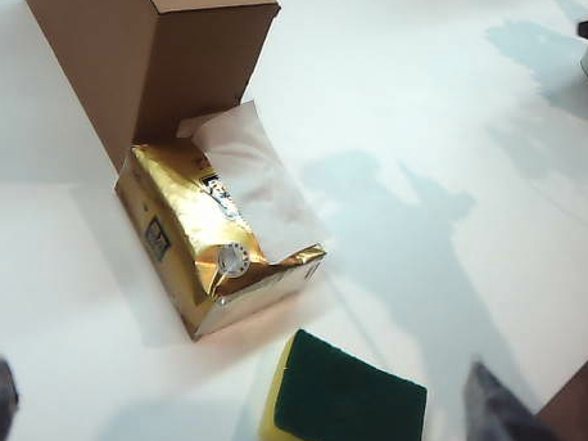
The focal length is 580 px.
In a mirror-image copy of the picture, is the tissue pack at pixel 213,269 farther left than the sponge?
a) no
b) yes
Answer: a
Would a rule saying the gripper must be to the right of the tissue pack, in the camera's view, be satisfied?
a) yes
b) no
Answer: a
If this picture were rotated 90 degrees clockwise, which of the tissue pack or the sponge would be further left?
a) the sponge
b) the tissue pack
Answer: a
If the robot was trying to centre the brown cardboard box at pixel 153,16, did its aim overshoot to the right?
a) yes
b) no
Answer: a
